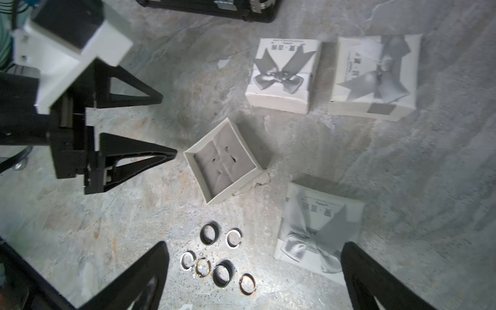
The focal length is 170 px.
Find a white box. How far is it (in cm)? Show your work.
Position in the image: (210, 200)
Opposite edges: (196, 180), (246, 143)
Size in pixels = √((246 - 196)² + (180 - 143)²) = 62 px
Actual size ≈ 7.5 cm
Distance from the camera = focal length · actual size / size in pixels = 170 · 7.5 / 62 = 20.6 cm
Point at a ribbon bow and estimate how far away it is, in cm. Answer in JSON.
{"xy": [271, 75], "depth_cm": 20.3}
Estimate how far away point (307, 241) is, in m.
0.170
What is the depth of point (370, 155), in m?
0.198
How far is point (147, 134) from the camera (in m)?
0.290
